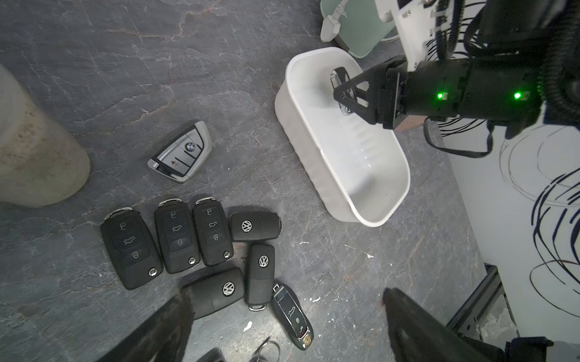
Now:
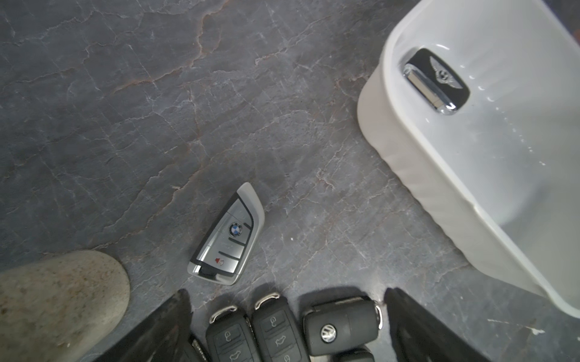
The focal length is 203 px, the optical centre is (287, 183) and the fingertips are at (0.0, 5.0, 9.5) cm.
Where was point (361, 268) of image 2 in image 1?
[273, 198]
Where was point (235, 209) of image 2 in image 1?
[192, 134]
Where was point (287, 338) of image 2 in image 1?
[218, 224]
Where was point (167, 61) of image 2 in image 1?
[154, 29]
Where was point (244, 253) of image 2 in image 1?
[194, 164]
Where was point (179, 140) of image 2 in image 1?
[154, 81]
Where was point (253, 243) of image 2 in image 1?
[201, 160]
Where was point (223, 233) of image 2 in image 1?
[180, 147]
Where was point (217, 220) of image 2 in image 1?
[176, 138]
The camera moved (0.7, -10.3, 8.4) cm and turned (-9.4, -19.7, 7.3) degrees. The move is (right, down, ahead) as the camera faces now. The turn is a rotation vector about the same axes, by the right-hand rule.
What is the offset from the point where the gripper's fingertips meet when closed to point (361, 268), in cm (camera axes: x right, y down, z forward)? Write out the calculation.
Match in image 1: (273, 198)
Lens distortion: small
Corrected for the turn = (273, 198) rotated by (9.4, 19.7, -7.3) degrees = (344, 161)
Disparity in y = 161 - 268 = -107 px
Pixels from centre = 161 - 183 = -22 px
Depth = (focal length * move down - pixels from centre * move ahead) / disparity = (203 * (-10.3) - (-22) * 8.4) / (-107) = (-2090.9 - (-184.8)) / (-107) = -1906.1 / (-107) = 17.8 cm
Right of the camera: about 6.5 cm
Down from the camera: about 7.0 cm
From the fingertips = (right, down, depth) - fingertips = (6.5, 7.0, 17.8) - (0.0, 5.0, 9.5) = (6.5, 2.0, 8.3) cm
Between the fingers? no
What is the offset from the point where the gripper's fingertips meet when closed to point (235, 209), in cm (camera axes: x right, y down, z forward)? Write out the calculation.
Match in image 1: (192, 134)
Lens distortion: small, but non-square pixels can throw off triangulation
Depth by eye: about 16.4 cm
Right of the camera = (x - centre x) * depth / focal length = (235 - 287) * 16.4 / 203 = -4.2 cm
Down from the camera = (y - centre y) * depth / focal length = (209 - 183) * 16.4 / 203 = 2.1 cm
From the fingertips = (right, down, depth) - fingertips = (-4.2, 2.1, 16.4) - (0.0, 5.0, 9.5) = (-4.2, -2.9, 6.9) cm
Between the fingers? no
